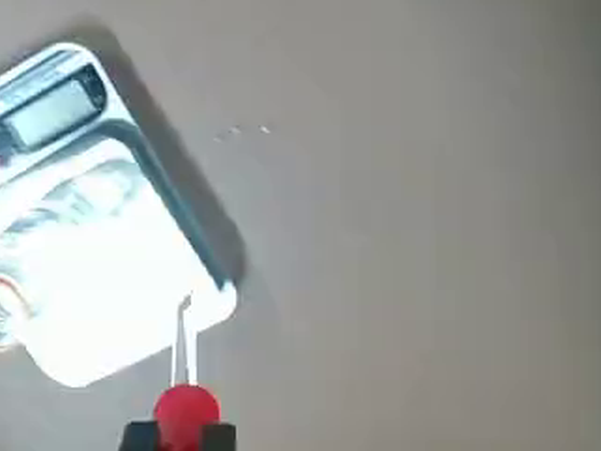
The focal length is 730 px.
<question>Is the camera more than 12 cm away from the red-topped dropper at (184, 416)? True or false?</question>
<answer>true</answer>
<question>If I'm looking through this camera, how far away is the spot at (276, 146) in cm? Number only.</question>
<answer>46.2</answer>
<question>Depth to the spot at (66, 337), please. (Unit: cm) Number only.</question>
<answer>47.2</answer>
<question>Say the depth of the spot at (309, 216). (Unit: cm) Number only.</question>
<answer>47.9</answer>
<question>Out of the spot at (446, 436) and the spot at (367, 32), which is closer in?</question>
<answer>spot at (367, 32)</answer>
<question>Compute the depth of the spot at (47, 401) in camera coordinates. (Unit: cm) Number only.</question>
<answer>52.1</answer>
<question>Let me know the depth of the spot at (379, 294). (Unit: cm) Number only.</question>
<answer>50.1</answer>
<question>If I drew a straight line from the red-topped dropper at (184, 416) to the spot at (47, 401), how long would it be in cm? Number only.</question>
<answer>40.7</answer>
